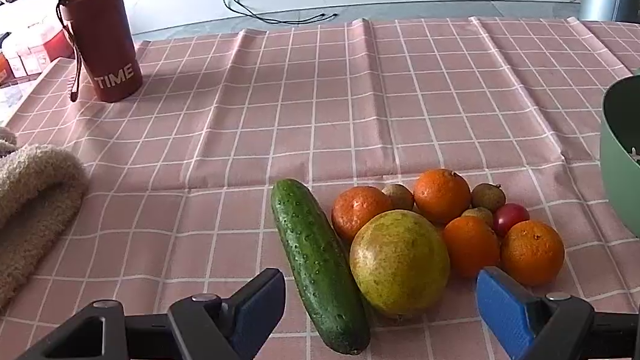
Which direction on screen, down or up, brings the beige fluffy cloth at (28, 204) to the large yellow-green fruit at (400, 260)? Down
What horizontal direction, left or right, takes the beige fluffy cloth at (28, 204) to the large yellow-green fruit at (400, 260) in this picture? Right
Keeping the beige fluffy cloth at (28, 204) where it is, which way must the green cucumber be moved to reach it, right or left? Left
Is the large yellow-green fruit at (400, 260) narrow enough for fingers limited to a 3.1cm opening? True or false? False
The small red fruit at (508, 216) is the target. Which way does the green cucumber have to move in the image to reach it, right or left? Right
